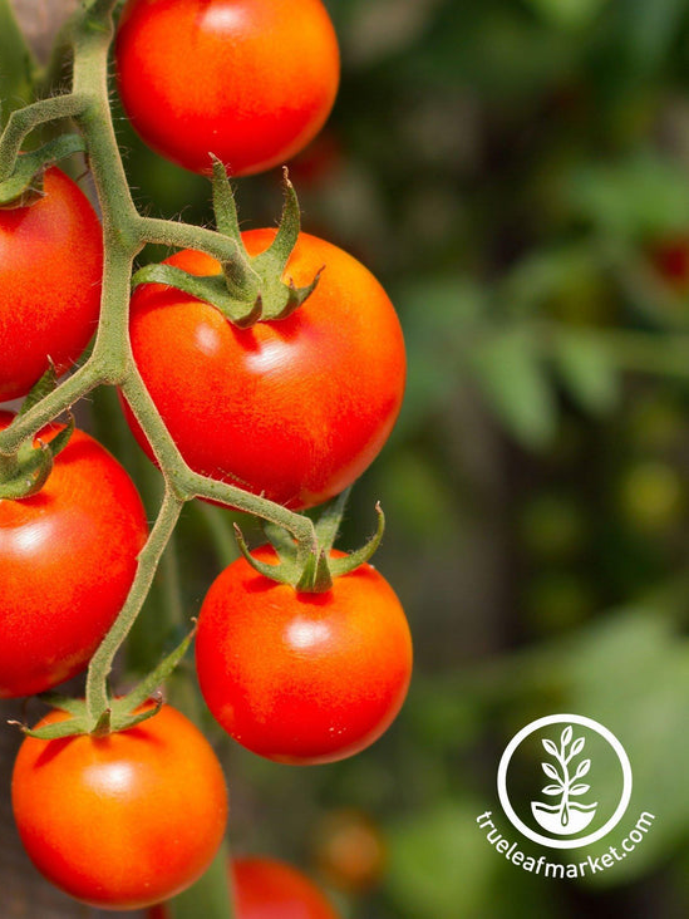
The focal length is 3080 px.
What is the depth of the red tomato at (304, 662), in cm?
34.2
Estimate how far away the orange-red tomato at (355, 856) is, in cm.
85.1
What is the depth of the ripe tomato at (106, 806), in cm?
34.4
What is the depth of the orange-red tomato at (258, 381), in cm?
33.7
